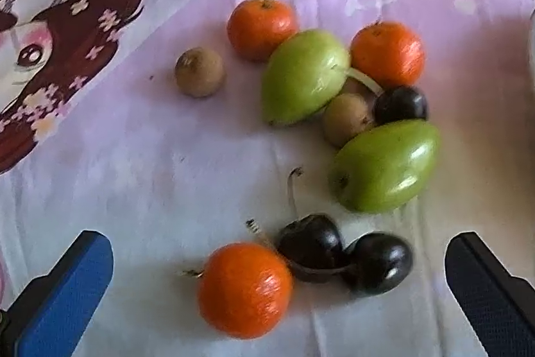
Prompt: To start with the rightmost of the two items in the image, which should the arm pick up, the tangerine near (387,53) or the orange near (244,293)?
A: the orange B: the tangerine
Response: B

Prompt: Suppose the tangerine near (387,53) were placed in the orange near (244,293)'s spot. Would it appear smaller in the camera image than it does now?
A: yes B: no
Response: B

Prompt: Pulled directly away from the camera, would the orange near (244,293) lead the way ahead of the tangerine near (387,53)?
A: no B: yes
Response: A

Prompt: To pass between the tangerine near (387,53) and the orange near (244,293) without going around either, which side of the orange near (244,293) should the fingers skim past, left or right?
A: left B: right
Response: B

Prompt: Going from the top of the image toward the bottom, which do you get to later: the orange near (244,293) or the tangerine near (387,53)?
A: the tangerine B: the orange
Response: B

